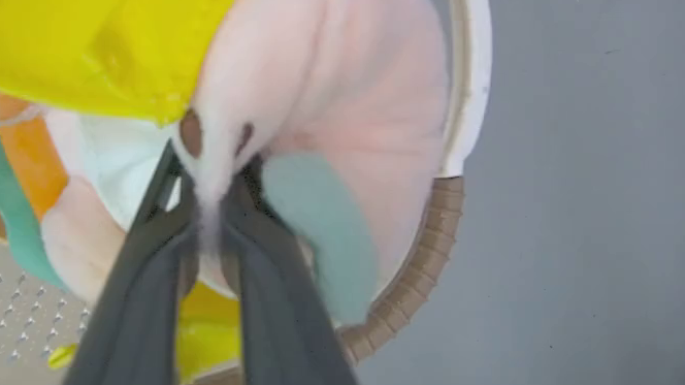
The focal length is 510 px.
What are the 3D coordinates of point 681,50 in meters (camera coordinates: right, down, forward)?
(0.260, -0.113, 0.440)

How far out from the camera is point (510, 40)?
0.39 meters

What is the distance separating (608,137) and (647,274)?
0.339 ft

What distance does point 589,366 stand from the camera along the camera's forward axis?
41.9 centimetres

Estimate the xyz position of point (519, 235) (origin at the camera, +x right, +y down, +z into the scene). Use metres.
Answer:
(0.119, 0.028, 0.397)

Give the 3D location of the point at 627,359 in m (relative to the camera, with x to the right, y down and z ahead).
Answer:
(0.198, 0.117, 0.429)

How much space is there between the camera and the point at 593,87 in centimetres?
41.4

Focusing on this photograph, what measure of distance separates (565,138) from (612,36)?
90mm

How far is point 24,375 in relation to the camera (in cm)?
16.8

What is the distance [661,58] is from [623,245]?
0.15 meters

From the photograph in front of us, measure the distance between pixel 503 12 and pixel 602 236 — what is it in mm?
177

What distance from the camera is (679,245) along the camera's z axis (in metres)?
0.44

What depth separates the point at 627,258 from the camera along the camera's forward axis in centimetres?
42.7

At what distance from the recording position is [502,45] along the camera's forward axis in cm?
38.7

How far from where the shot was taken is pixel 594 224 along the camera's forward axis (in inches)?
16.43

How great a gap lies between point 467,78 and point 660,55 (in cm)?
32.2

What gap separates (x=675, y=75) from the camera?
0.44 metres
